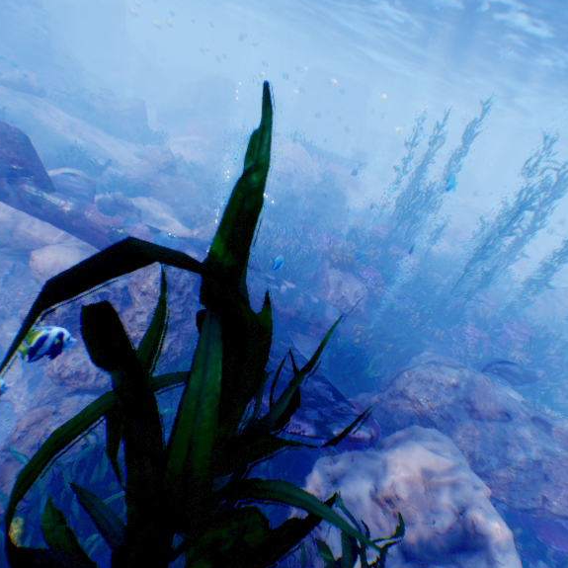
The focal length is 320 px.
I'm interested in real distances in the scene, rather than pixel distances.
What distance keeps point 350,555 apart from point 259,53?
93185 mm

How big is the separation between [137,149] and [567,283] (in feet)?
128

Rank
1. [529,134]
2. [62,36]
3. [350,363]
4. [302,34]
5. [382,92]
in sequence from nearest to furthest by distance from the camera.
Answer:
1. [350,363]
2. [62,36]
3. [302,34]
4. [529,134]
5. [382,92]

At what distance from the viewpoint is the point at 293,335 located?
33.2 feet

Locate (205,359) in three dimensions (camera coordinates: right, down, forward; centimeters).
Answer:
(-10, 9, 39)

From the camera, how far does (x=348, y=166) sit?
30507mm

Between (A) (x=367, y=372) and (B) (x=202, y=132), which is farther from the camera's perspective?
(B) (x=202, y=132)

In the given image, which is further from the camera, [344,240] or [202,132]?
[202,132]

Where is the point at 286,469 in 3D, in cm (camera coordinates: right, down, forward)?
(6, 368, 615)

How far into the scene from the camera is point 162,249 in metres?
0.32

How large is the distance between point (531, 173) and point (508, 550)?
15943mm

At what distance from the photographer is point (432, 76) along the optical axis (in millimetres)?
33368

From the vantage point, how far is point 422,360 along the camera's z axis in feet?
34.7

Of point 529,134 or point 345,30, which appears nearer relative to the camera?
point 345,30

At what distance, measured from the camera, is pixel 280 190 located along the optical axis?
22.2 m

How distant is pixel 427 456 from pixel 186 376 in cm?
625

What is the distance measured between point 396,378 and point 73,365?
24.9ft

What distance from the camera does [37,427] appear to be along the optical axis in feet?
18.6

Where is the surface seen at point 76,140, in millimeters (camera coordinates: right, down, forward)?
(-9760, -6727, 15123)

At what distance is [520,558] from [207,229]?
11924mm

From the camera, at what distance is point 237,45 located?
254 feet

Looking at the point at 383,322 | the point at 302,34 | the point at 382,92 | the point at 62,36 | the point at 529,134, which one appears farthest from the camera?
the point at 382,92

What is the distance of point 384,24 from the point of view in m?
23.4
